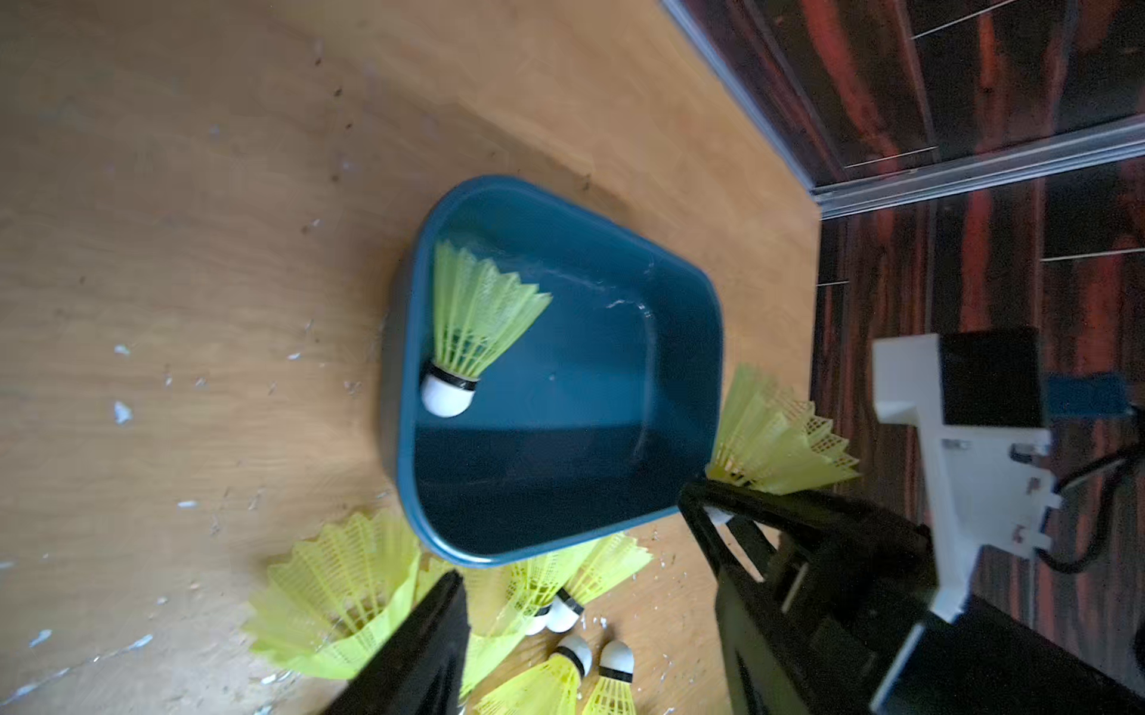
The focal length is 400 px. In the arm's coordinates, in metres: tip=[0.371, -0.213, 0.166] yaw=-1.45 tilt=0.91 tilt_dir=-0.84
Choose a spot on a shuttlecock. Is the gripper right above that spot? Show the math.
Shuttlecock: at (486, 306)
Spot straight below the gripper: (418, 499)
Gap right in the picture ~ 0.041 m
Gap up in the picture ~ 0.075 m
Picture right, in the arm's axes = (cos(yaw), sin(yaw)) = (cos(-1.45), sin(-1.45)) = (0.121, -0.993)
Picture up, in the arm's axes = (-sin(yaw), cos(yaw)) = (0.993, 0.121)
Move = gap right * picture right + gap up * picture up = 0.041 * (0.121, -0.993) + 0.075 * (0.993, 0.121) = (0.079, -0.032) m
Target = tip + move = (0.371, -0.213) + (0.079, -0.032) = (0.450, -0.245) m
Distance to move = sqrt(0.079**2 + (-0.032)**2) = 0.085 m
Lined up (within 0.02 m)? 0.085 >= 0.02, so no
